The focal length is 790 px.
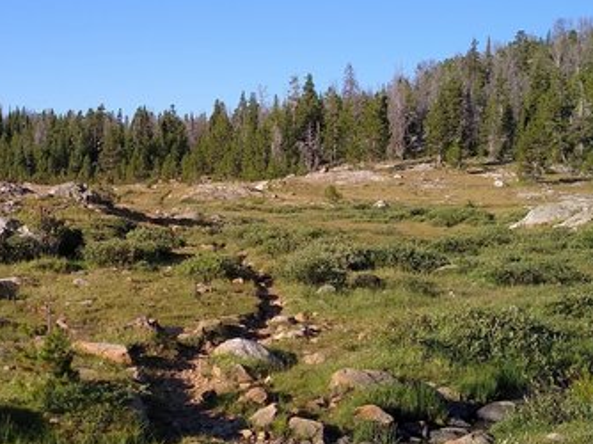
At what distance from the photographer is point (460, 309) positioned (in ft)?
64.6

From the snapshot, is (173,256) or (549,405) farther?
(173,256)

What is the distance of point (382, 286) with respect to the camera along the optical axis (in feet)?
79.1

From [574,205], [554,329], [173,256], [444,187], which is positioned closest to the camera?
[554,329]

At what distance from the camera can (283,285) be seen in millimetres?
25214

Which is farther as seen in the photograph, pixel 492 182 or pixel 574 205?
pixel 492 182

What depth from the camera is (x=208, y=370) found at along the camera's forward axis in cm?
1564

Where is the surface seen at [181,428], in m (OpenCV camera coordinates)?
(-1.89, 3.36, 12.88)

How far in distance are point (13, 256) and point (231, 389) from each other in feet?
46.2

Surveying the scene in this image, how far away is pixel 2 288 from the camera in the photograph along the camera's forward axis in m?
21.2

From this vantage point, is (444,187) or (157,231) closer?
(157,231)

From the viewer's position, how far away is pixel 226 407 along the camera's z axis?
45.7 feet

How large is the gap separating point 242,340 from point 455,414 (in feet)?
14.8

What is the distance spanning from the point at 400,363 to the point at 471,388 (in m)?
1.30

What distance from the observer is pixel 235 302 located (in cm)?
2202

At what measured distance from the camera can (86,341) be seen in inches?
650

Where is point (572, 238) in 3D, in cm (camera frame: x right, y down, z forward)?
(1169, 68, 3726)

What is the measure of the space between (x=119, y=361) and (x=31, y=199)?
96.1 ft

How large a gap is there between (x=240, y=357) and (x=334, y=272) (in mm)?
9579

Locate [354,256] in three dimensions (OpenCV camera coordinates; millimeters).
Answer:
(1848, 1184, 28237)

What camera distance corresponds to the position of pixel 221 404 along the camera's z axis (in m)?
14.1

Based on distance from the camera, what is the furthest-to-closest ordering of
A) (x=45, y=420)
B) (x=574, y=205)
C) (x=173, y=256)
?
(x=574, y=205)
(x=173, y=256)
(x=45, y=420)

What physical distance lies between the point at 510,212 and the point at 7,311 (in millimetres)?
45313
